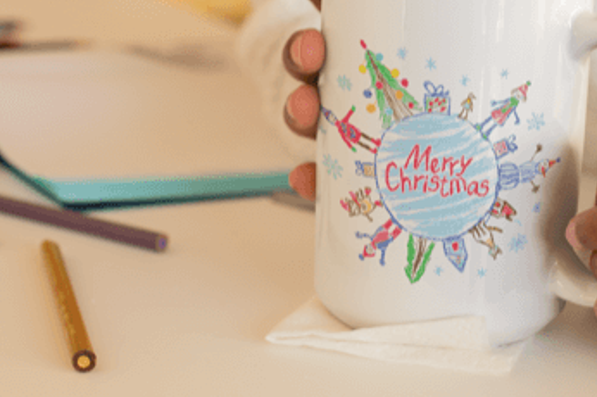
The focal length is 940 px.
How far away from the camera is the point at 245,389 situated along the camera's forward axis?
0.98 ft

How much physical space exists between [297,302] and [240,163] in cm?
17

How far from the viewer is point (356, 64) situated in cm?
31

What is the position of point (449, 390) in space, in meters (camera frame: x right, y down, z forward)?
(0.05, 0.06, 0.30)

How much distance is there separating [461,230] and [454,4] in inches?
2.8

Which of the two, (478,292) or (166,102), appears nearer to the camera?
(478,292)

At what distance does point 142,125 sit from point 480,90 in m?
0.33

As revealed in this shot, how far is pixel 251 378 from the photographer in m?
0.31

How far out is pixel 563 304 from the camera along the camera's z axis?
34cm

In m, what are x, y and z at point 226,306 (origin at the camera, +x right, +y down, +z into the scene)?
(-0.03, 0.04, 0.36)

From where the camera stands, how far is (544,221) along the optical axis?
0.31 m

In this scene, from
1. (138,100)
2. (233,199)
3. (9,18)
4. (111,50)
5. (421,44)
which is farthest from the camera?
(9,18)

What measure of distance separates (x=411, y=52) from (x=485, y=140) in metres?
0.04

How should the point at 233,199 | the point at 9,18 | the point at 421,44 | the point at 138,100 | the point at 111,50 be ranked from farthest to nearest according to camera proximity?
the point at 9,18 > the point at 111,50 > the point at 138,100 > the point at 233,199 > the point at 421,44

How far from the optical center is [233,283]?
1.26 ft

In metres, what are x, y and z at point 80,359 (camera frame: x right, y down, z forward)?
(-0.07, 0.05, 0.31)

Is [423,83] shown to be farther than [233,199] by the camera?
No

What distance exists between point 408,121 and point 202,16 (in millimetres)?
773

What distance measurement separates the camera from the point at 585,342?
0.34 m

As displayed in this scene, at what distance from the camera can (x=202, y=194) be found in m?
0.49

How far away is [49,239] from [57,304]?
0.27 ft

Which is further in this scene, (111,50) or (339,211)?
(111,50)

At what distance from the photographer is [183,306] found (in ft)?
1.18
